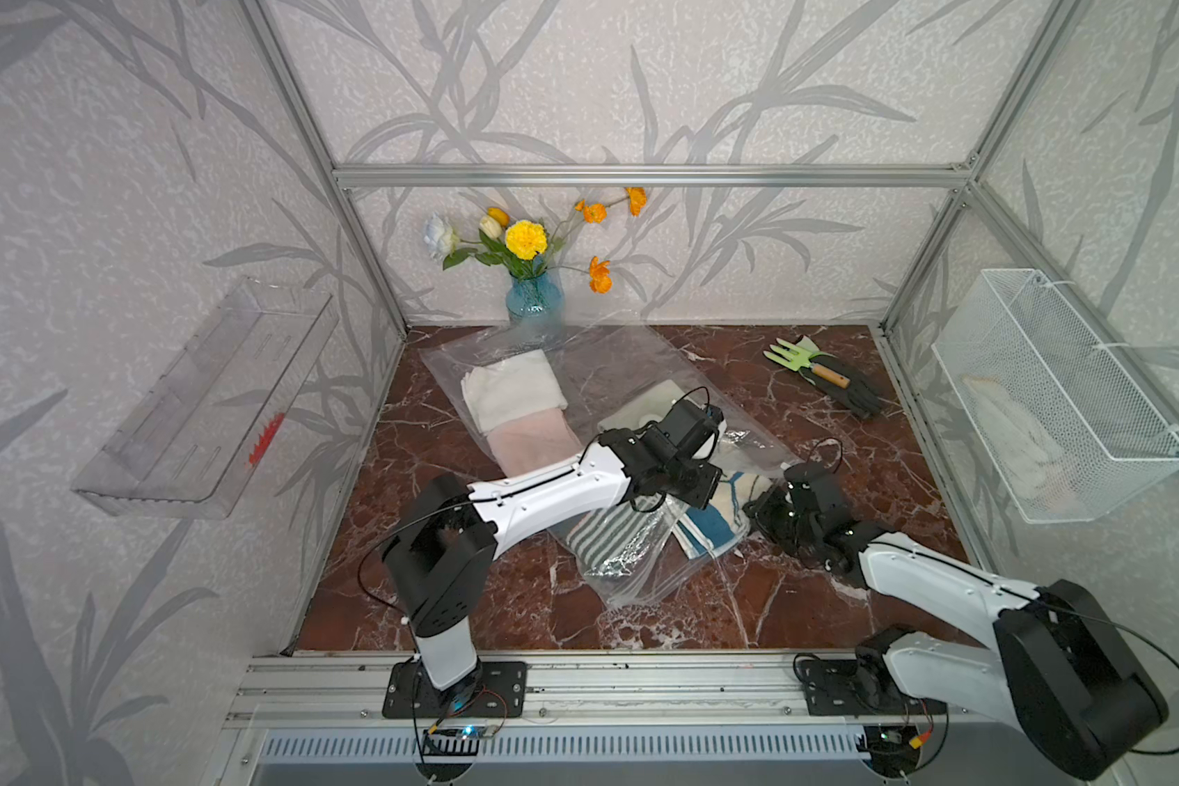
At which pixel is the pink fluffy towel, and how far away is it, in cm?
(535, 440), 100.6 cm
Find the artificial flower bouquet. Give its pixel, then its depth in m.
(523, 248), 0.922 m
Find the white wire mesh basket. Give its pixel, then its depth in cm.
(1084, 444), 61.0 cm
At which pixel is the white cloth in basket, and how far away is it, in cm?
(1039, 470), 73.9 cm
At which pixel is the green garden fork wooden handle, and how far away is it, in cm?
(820, 372), 111.9 cm
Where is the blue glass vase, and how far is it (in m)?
(530, 303), 1.128 m
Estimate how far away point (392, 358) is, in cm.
124.0
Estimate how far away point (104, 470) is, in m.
0.56
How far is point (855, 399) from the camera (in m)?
1.07
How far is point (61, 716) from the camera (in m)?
0.53
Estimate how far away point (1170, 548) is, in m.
0.64
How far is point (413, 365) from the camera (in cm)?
115.9
